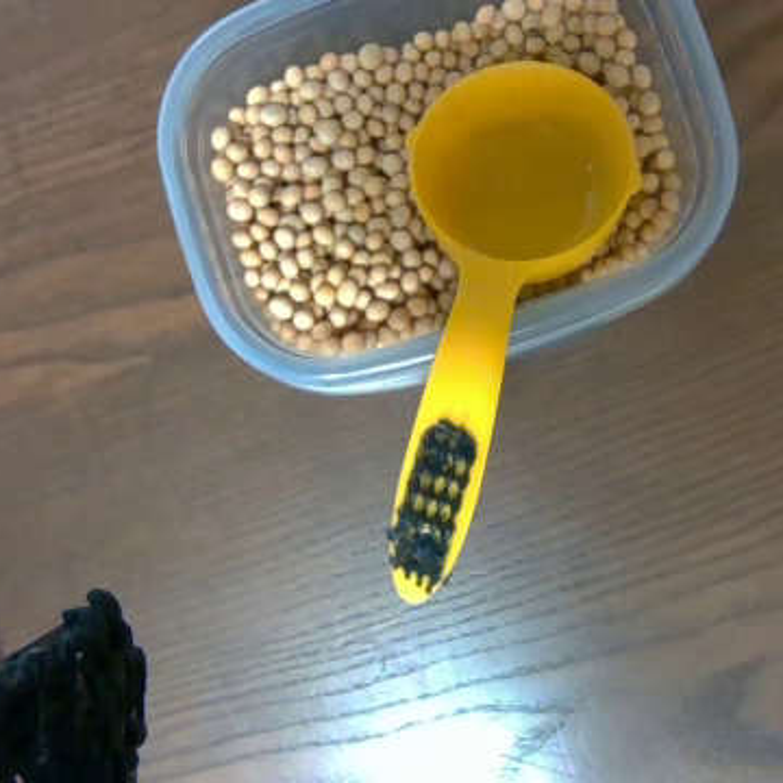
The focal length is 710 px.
What's the distance from the claw tips to the bowl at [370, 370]? Round it. -> 5 inches in a straight line.
What's the distance from the claw tips to the yellow scoop? Round it. -> 6 inches in a straight line.
